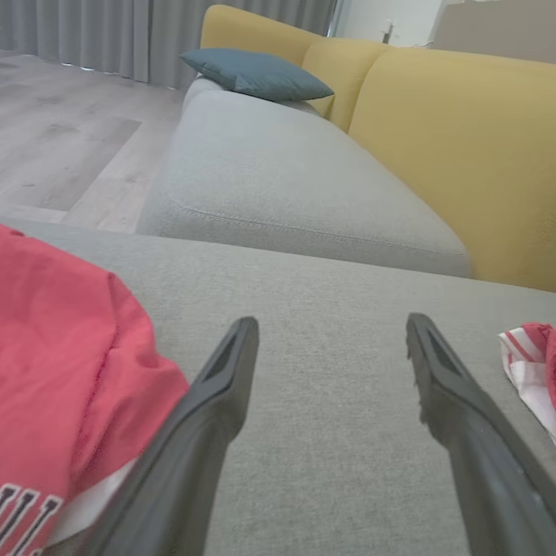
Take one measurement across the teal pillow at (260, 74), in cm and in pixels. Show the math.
Physical size ~ 66.2 cm
Opposite edges: (181, 56), (333, 92)
Apparent size = sqrt((333 - 181)**2 + (92 - 56)**2) = 156 px
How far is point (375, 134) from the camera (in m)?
1.262
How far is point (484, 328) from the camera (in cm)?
35.0
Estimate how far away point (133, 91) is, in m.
2.602
